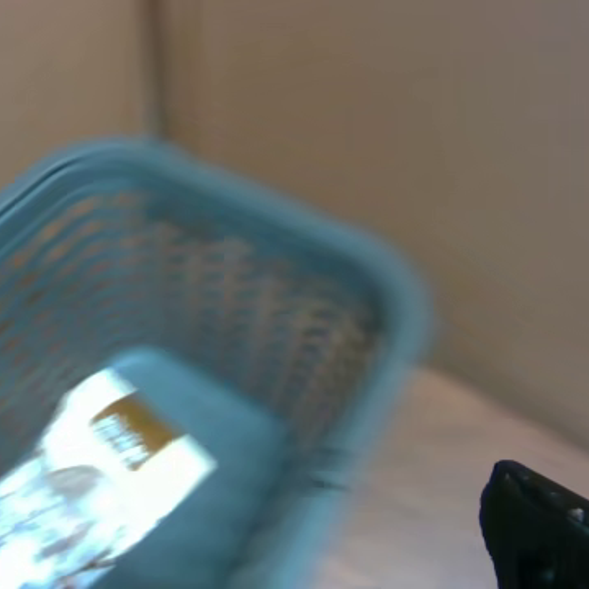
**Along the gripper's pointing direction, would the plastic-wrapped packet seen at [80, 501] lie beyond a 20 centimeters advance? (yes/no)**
yes

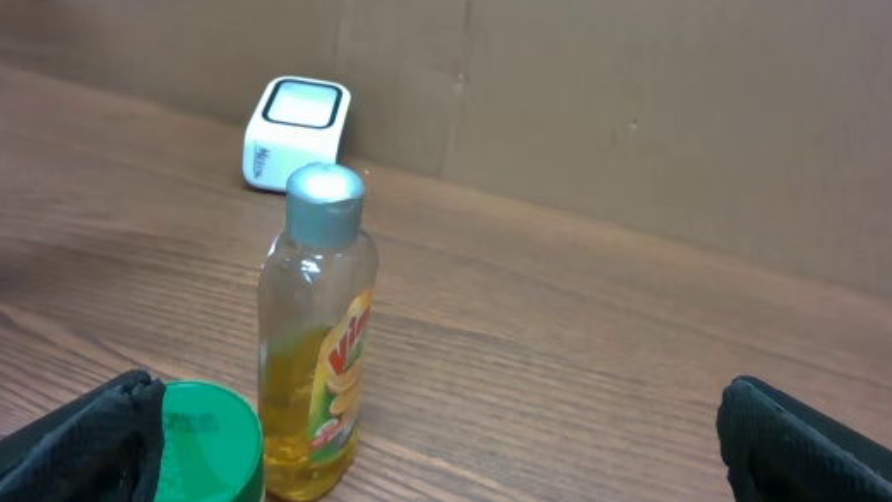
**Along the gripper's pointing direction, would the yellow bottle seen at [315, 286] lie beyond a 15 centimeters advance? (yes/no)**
no

